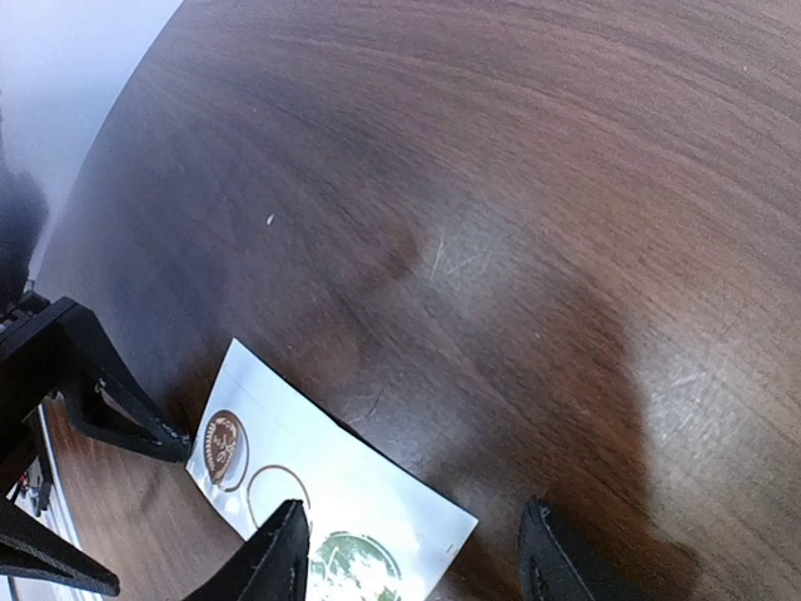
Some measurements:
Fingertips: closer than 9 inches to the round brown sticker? yes
